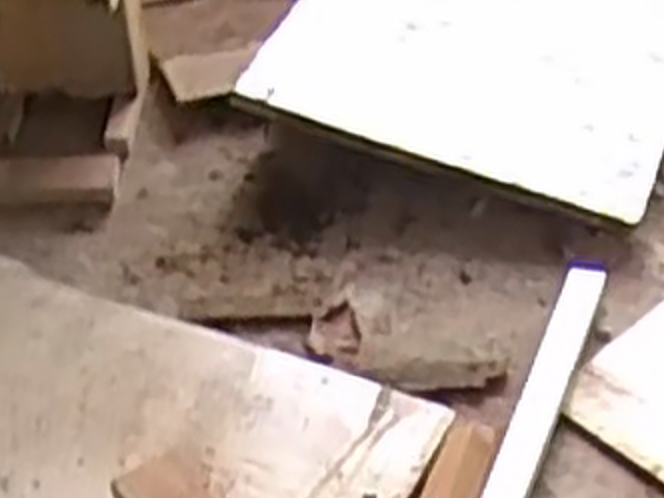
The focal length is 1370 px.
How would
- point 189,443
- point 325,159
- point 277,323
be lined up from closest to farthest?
point 189,443, point 277,323, point 325,159

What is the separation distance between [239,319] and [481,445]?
0.237m

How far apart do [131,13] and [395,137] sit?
28.8 centimetres

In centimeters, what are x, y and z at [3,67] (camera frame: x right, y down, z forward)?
(-31.6, -17.4, 133.9)

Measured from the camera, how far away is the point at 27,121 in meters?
1.329

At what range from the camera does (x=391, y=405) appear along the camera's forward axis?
3.376ft

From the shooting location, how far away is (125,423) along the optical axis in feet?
3.314

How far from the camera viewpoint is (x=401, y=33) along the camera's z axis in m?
1.365

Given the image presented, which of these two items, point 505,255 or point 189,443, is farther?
point 505,255

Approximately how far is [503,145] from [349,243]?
16.4cm

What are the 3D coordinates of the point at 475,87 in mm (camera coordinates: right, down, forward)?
(135, -151, 1311)

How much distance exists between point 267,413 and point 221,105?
0.405m

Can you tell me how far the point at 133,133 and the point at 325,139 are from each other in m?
0.181

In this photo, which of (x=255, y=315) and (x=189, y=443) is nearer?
(x=189, y=443)

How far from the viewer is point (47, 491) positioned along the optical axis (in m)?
0.963

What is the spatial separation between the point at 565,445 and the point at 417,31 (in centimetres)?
52.2

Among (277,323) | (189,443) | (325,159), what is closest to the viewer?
(189,443)

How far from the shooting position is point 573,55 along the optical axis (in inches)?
53.50

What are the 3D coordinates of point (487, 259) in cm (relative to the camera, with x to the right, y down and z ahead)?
(13.1, 0.9, 116.2)

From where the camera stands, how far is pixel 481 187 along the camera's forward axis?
1.205 m

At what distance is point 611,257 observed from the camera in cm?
115.8

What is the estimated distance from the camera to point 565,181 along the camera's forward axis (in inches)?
47.62
